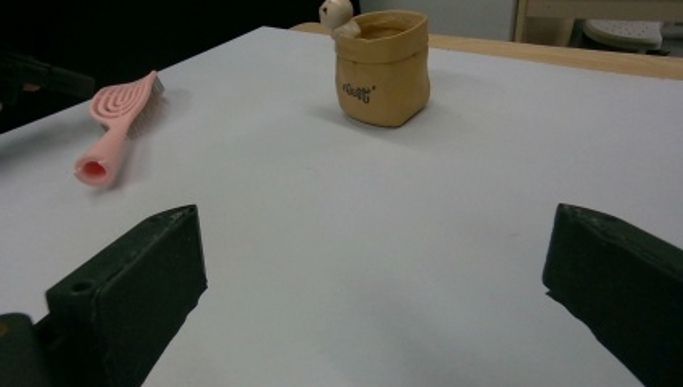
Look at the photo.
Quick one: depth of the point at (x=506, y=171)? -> Close to 23.6 cm.
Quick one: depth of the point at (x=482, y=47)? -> Close to 44.0 cm.
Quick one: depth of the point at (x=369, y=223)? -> Close to 22.4 cm.
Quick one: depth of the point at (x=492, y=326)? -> Close to 15.9 cm.
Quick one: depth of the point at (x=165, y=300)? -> Close to 7.3 cm.
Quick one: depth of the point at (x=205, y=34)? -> Close to 125.0 cm.
